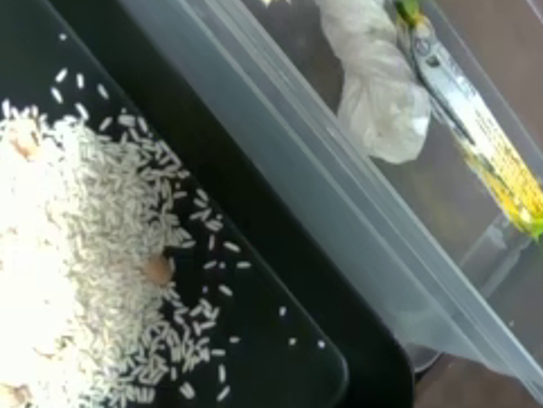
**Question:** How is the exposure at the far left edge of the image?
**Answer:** Overexposed, with detail washed out.

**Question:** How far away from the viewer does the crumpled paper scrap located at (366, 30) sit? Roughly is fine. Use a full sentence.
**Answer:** The image puts the crumpled paper scrap located at (366, 30) at a depth of 316 mm.

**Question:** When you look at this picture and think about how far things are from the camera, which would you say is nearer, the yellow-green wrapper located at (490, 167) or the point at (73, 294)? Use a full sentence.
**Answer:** Checking the yellow-green wrapper located at (490, 167) against the point at (73, 294), the one with less depth is the point at (73, 294).

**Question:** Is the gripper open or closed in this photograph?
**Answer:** Cannot be determined; no gripper is visible.

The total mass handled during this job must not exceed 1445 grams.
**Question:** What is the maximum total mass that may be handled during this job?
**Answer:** The maximum total mass is 1445 grams.

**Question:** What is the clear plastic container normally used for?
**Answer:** Holding or storing items.

